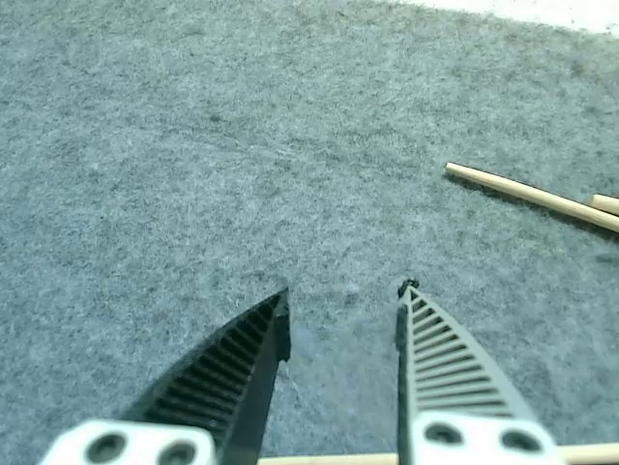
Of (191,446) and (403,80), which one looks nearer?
(191,446)

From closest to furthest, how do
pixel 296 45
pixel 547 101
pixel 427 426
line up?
pixel 427 426, pixel 547 101, pixel 296 45

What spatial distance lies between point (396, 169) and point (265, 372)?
0.383 ft

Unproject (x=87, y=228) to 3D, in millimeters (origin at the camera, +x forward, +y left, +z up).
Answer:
(197, 99, 2)

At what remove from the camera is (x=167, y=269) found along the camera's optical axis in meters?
0.185

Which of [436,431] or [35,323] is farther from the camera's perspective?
[35,323]

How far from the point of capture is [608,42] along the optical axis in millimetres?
213

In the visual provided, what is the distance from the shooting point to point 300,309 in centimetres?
17.2

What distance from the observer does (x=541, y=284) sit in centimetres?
16.7

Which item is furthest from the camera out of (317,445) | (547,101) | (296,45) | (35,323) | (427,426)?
(296,45)

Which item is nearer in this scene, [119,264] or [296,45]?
[119,264]

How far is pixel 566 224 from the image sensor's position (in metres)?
0.176

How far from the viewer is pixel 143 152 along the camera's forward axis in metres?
0.212

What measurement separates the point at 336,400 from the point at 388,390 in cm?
1.9

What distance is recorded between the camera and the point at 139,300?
0.180 metres

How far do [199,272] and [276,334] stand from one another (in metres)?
0.073

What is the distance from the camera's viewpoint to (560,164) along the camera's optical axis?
188mm

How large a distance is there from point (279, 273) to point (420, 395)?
10.4 cm

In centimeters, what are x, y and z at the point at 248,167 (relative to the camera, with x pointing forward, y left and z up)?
(20.2, 2.8, 3.0)

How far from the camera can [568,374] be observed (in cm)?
15.3

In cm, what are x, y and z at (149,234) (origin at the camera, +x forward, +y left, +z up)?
(19.3, 7.0, -0.1)

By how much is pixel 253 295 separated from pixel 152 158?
0.287ft
